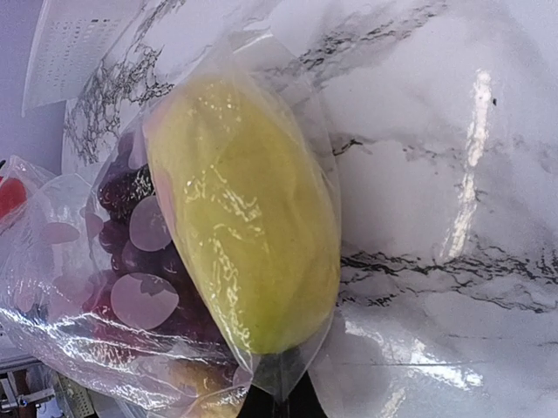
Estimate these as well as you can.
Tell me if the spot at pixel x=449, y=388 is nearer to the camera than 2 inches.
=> No.
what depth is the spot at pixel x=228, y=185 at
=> 3.0 inches.
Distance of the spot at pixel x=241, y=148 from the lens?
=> 3.1 inches.
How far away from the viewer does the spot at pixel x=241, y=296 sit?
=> 2.8 inches.
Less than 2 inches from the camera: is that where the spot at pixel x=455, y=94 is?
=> No.
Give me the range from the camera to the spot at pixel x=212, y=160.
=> 3.1 inches.
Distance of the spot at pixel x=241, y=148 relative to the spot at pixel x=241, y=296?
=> 1.5 inches.
